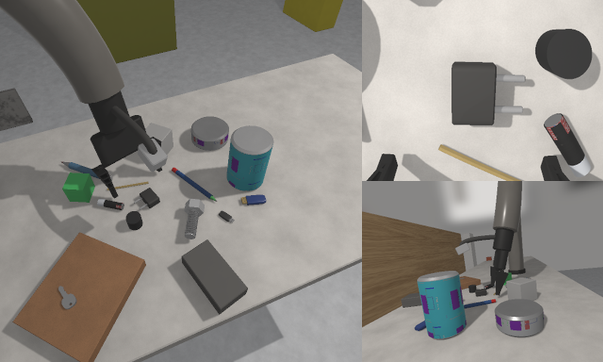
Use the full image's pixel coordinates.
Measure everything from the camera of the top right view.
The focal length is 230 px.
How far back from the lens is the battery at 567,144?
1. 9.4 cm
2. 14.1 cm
2
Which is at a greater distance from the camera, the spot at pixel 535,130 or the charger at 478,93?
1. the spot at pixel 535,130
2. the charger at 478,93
1
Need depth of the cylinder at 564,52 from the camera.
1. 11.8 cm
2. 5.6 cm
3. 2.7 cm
1
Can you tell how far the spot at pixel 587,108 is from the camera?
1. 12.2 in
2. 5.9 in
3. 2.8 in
2
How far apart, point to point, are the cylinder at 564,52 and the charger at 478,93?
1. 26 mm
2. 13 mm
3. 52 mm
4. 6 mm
3
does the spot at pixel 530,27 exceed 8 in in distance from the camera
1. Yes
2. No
2
